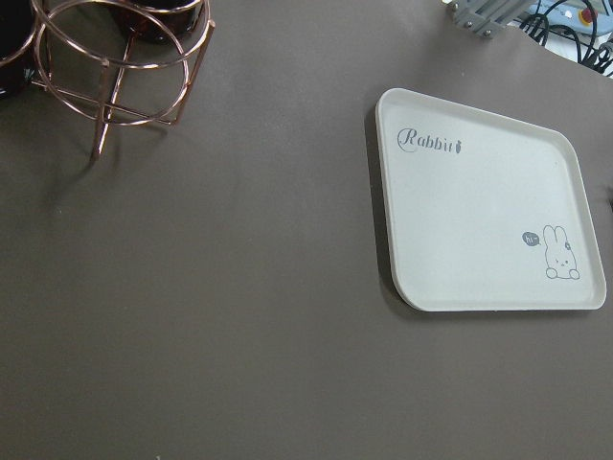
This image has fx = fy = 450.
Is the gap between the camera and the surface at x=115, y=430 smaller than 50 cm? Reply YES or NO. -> YES
